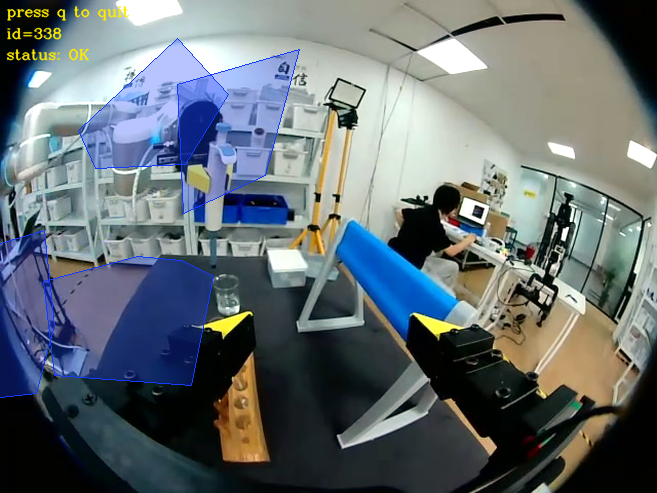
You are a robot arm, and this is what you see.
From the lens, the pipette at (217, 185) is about 0.7 ft away.
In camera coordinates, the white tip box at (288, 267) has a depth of 2.0 ft.
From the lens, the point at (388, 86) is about 7.3 ft away.
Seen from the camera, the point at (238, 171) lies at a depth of 5.2 ft.
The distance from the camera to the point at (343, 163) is 6.6 ft.
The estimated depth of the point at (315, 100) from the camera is 6.7 ft.
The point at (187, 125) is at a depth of 0.8 ft.
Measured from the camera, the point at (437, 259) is 5.4 ft away.
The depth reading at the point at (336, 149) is 7.6 ft.
